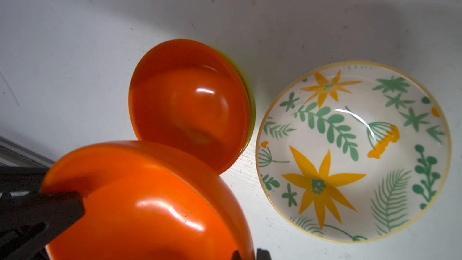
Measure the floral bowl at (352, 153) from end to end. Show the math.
Actual span: about 12.2 cm
Edges: (353, 61), (353, 241)
Span in pixels = 241 - 61 = 180 px
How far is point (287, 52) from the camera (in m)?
0.208
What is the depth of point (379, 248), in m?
0.247
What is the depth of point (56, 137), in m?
0.319
